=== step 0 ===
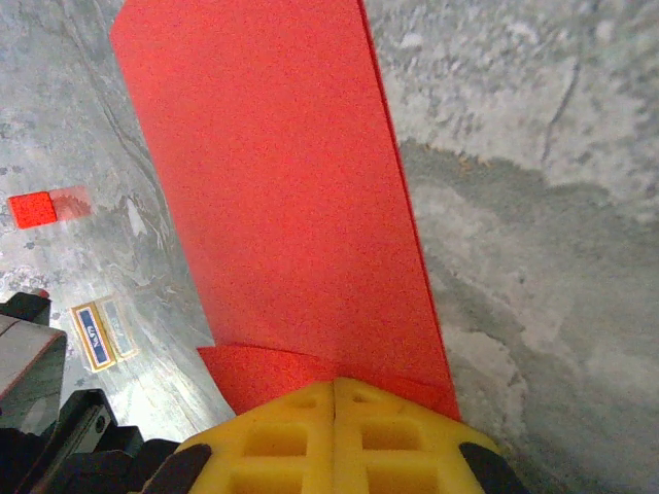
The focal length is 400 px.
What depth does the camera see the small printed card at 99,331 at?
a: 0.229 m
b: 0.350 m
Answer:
b
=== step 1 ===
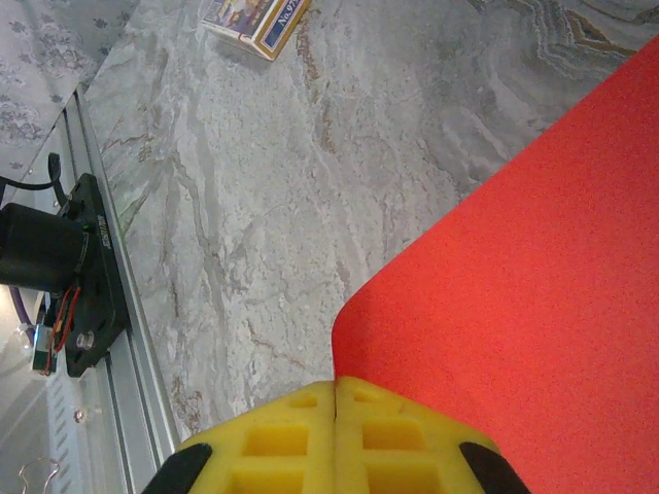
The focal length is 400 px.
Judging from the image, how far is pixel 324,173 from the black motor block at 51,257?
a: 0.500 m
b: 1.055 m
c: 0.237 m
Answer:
c
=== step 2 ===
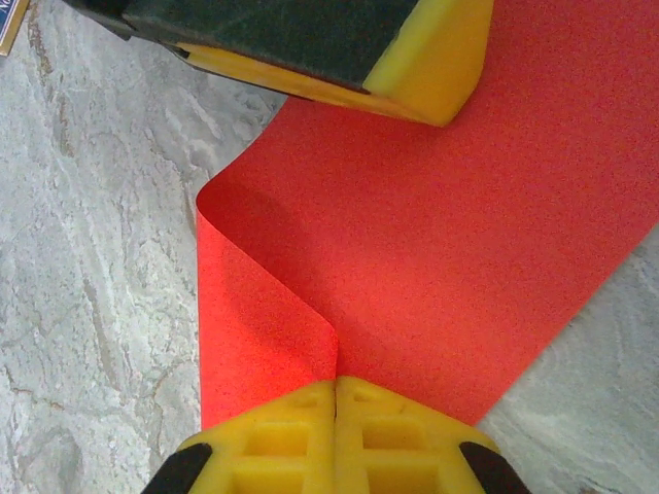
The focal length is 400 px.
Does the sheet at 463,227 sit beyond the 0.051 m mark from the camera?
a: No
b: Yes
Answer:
b
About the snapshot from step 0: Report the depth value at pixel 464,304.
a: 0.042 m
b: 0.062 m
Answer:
b
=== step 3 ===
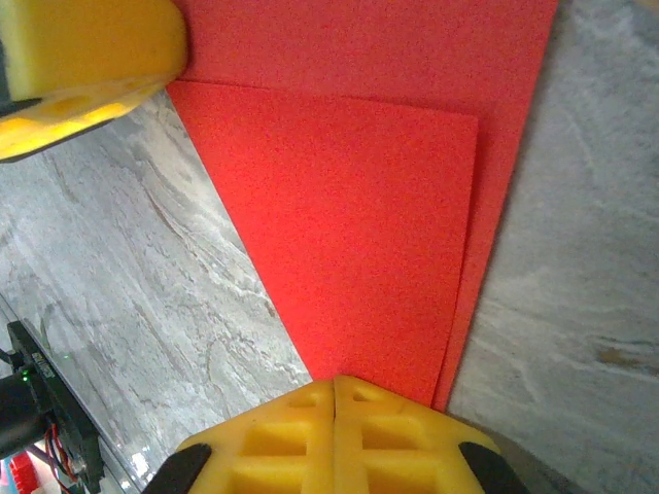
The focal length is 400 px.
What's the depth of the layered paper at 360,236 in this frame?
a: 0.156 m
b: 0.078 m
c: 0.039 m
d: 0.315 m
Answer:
b
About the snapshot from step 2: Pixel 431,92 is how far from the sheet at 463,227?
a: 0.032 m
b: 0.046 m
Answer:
a
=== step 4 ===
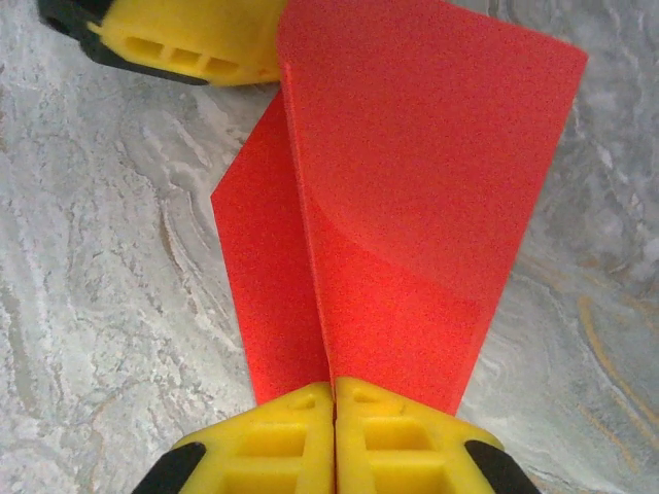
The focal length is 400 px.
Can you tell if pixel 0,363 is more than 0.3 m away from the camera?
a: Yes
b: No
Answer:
b
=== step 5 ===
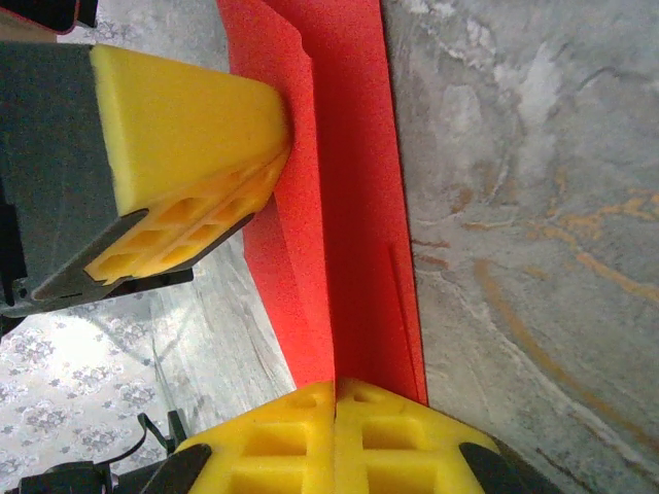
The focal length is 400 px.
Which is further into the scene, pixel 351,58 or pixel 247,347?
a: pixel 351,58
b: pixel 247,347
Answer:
b
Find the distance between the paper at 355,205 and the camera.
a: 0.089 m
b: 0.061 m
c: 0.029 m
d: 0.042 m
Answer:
a
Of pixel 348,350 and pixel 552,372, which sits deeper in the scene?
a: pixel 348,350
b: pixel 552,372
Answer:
a
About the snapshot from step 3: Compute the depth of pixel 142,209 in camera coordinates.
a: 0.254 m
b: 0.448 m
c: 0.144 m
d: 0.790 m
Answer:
c
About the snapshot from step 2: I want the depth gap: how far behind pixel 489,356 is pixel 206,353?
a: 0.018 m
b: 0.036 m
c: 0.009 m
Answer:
b
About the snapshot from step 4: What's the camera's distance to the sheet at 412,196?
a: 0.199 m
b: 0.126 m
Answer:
b
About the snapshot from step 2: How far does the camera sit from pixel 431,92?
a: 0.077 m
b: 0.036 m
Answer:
a
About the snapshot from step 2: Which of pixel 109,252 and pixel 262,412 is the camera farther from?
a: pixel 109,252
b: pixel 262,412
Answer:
a
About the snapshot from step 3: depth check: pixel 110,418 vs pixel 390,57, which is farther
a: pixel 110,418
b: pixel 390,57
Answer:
a
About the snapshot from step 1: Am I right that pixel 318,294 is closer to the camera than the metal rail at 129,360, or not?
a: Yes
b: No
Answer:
a
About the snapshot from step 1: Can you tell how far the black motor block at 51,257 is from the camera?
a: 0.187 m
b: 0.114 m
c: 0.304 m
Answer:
c
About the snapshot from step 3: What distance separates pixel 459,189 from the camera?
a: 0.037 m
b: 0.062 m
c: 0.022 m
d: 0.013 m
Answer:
b
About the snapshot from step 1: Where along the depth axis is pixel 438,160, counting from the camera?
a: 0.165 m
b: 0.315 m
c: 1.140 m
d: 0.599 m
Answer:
a
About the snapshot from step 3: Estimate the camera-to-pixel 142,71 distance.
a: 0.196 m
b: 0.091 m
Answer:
b
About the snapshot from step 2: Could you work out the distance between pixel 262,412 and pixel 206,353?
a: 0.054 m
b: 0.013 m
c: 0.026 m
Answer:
a
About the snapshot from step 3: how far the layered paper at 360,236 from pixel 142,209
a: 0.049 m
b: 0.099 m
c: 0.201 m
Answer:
b
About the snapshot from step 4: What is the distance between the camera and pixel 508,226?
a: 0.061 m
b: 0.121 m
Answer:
b
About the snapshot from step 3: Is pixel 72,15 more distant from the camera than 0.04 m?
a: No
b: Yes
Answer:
b
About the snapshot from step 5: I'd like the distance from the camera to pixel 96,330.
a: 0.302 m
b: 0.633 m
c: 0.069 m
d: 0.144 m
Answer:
b
